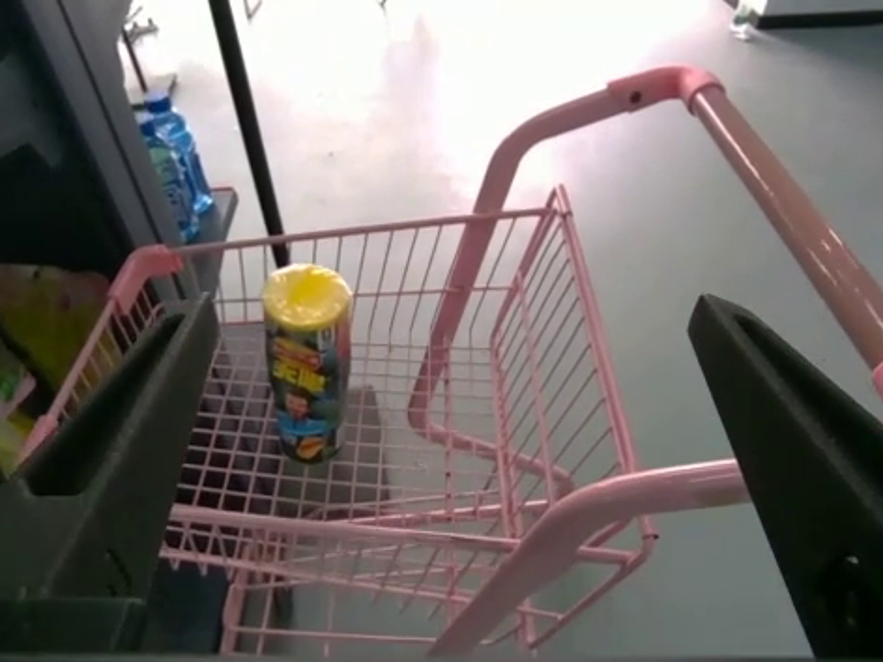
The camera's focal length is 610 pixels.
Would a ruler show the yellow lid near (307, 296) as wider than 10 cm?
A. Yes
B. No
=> B.
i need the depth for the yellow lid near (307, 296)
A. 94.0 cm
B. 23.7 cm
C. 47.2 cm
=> C.
